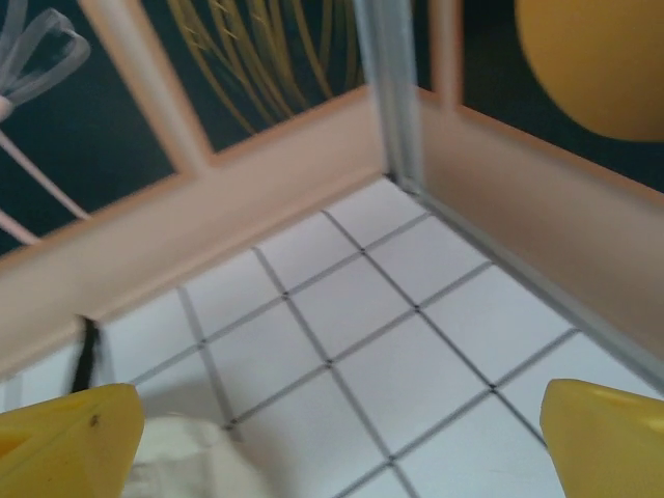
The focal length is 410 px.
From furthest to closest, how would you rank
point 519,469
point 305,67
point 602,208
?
point 305,67
point 602,208
point 519,469

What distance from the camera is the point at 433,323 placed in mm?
384

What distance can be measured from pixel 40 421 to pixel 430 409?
305mm

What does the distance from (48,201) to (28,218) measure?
2.6cm

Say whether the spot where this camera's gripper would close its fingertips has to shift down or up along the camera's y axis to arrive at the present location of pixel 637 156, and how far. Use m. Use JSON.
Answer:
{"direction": "up", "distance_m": 0.105}

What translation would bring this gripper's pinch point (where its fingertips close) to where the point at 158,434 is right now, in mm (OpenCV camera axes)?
(-130, 99, 207)

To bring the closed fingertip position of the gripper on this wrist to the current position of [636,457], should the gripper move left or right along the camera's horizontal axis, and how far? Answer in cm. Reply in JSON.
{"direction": "right", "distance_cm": 4.7}

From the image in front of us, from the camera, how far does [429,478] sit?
0.296 m

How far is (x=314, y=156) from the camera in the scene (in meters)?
0.524

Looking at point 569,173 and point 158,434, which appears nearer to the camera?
point 158,434

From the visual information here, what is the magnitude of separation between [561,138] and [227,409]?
375mm

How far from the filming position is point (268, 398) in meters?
0.367

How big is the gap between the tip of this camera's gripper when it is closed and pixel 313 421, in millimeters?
273

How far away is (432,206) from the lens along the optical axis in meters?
0.501

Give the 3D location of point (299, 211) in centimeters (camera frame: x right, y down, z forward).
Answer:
(-4.3, -5.6, 54.1)

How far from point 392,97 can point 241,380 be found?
1.221 feet

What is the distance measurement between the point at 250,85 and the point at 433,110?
0.212 m

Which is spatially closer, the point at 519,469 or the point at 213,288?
the point at 519,469

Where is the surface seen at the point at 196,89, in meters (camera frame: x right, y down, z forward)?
(-0.138, -0.167, 0.417)

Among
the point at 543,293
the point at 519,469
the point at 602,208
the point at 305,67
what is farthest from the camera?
the point at 305,67

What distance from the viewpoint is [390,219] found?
1.619ft

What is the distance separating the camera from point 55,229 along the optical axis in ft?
1.390

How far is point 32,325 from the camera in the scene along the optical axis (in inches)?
18.25

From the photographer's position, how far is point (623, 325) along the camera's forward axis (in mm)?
341

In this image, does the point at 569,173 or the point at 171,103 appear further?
the point at 171,103

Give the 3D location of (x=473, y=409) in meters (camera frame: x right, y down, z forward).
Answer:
(0.112, 0.123, 0.323)

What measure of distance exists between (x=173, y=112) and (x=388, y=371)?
1.087 ft
